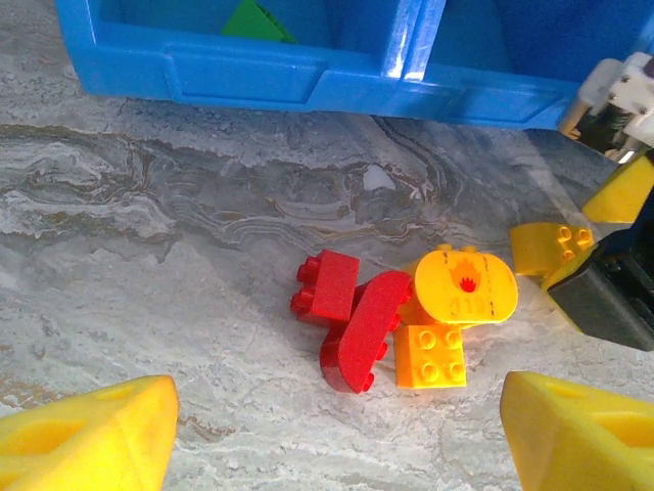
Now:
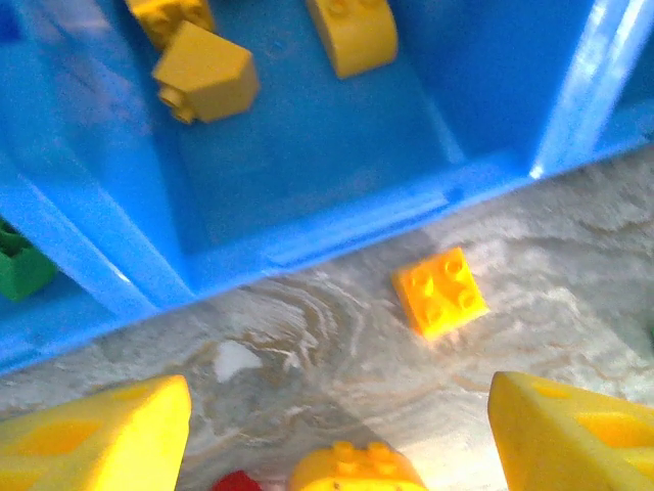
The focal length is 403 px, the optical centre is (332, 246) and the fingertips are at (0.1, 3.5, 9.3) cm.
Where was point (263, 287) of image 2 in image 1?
[404, 143]
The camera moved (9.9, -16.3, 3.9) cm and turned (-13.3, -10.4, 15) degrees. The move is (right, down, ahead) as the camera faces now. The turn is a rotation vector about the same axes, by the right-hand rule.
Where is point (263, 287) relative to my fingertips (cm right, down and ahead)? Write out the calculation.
Same point in image 1: (404, 143)
Lens distortion: small
With the camera's turn undone = (404, 143) rotated by (13.3, 10.4, -15) degrees = (446, -1)
Disparity in y = -1 - 287 = -288 px
Pixels from centre = -1 - 246 = -247 px
Depth = (focal length × move down - pixels from centre × move ahead) / disparity = (403 × (-16.3) - (-247) × 3.9) / (-288) = (-6568.9 - (-963.3)) / (-288) = -5605.6 / (-288) = 19.5 cm
Right of the camera = (x - centre x) × depth / focal length = (263 - 332) × 19.5 / 403 = -3.3 cm
Down from the camera = (y - centre y) × depth / focal length = (287 - 246) × 19.5 / 403 = 2.0 cm
Offset = (right, down, depth) - fingertips = (-3.3, 2.0, 19.5) - (0.1, 3.5, 9.3) = (-3.4, -1.5, 10.2) cm
Between the fingers? no
